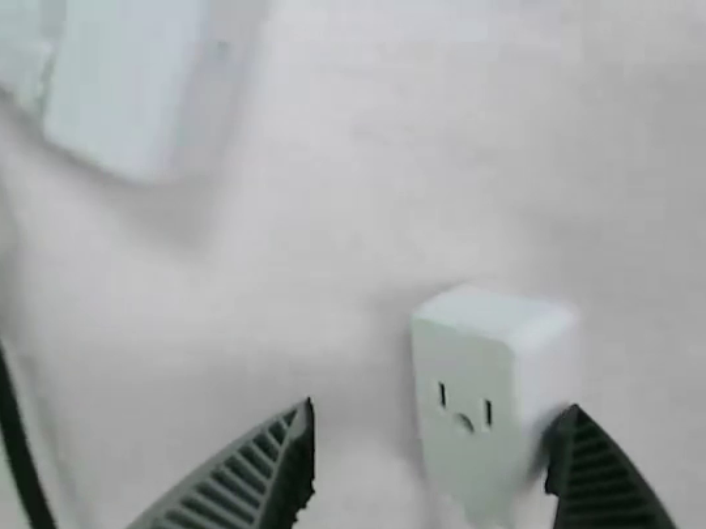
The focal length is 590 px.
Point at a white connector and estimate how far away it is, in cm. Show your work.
Position in the image: (496, 362)
Edges: (417, 412), (558, 412)
Apparent span = 558 - 417 = 141 px
Actual span ≈ 2.9 cm
Depth = focal length * actual span / apparent span = 590 * 2.9 / 141 = 12.1 cm
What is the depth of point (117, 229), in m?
0.109
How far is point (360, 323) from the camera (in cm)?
12.1
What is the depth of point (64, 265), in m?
0.113
